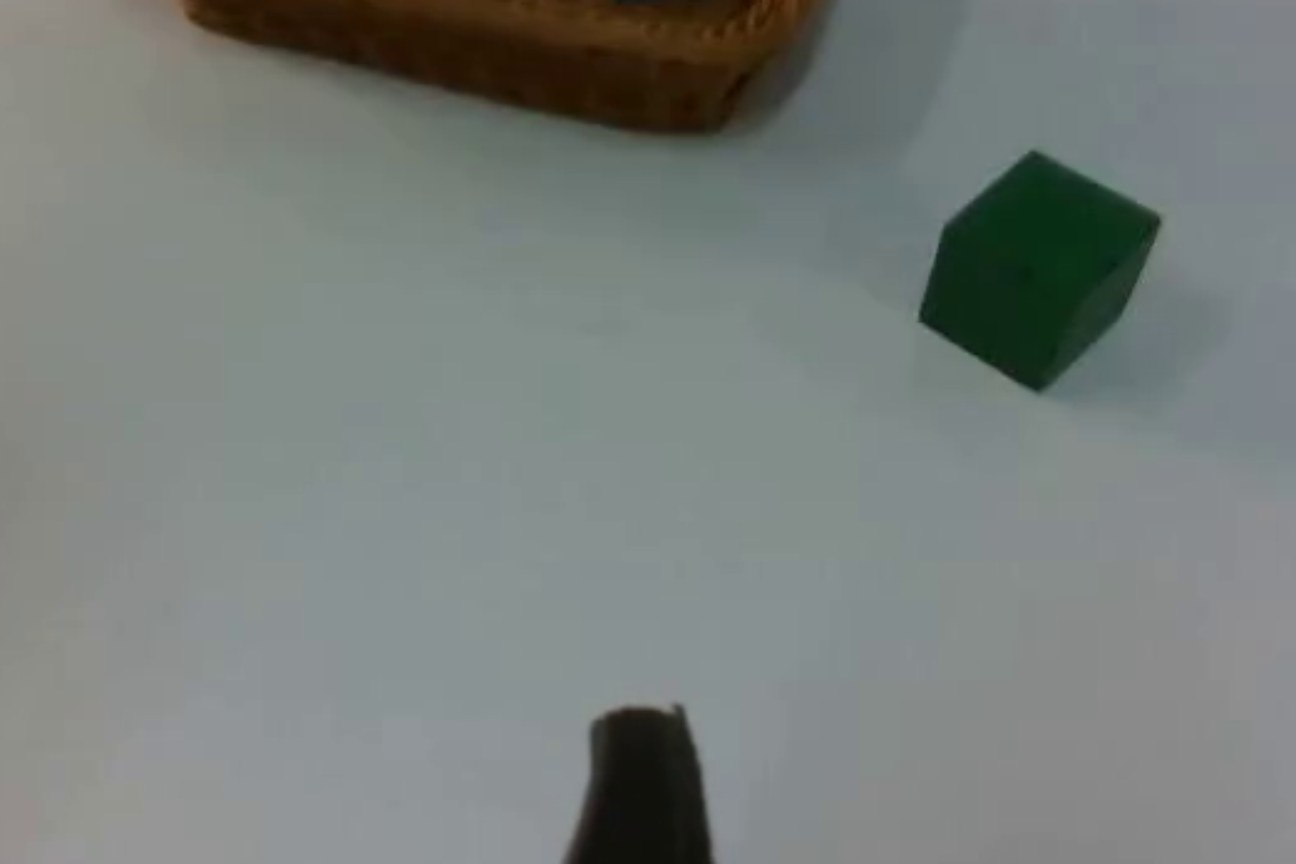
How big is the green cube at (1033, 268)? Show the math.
Real size ~ 6.6 cm
Opposite edges: (983, 362), (1083, 175)
Size in pixels = sqrt((1083 - 983)**2 + (362 - 175)**2) = 212 px
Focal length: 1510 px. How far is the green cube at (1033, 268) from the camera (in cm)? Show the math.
Distance from the camera = focal length * real size / size in pixels = 1510 * 6.6 / 212 = 47.0 cm
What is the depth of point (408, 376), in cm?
51.0
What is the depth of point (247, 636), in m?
0.448
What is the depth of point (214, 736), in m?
0.428
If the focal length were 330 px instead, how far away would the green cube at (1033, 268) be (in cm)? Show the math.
Distance from the camera = focal length * real size / size in pixels = 330 * 6.6 / 212 = 10.3 cm
